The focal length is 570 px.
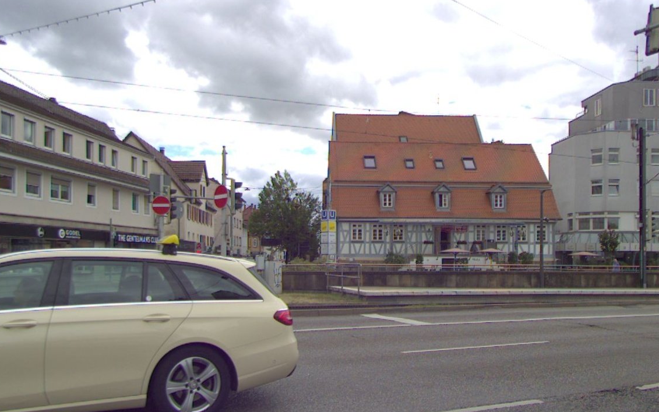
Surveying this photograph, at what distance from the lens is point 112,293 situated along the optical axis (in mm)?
4982

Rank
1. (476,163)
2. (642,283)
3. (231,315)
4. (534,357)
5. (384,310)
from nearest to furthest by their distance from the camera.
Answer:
(231,315) → (534,357) → (384,310) → (642,283) → (476,163)

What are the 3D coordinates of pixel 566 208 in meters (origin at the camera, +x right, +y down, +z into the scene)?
(24.38, 0.30, 58.99)

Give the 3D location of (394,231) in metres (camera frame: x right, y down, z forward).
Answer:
(5.18, 1.93, 45.90)

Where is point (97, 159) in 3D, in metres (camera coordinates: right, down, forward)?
(-16.35, -3.14, 40.83)

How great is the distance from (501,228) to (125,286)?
44.3m

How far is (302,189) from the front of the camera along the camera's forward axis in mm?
60455

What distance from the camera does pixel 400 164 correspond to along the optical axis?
49.4m

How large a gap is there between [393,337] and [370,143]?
42448 mm

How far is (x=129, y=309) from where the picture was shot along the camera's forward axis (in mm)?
4720

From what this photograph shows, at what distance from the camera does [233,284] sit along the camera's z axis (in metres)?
5.29

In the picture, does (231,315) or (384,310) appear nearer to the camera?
(231,315)

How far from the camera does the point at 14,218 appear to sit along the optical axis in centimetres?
3209

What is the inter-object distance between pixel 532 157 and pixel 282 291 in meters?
49.0

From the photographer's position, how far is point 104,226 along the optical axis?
40.3 meters

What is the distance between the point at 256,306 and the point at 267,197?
56.8m

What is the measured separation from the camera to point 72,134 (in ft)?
124

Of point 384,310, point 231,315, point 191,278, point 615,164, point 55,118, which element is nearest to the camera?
point 231,315

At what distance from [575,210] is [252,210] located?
32.5 meters

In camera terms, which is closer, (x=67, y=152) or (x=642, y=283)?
(x=642, y=283)

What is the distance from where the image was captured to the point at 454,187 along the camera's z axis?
4752 cm

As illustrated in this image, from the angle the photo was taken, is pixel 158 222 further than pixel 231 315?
Yes

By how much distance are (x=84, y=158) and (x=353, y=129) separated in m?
31.9
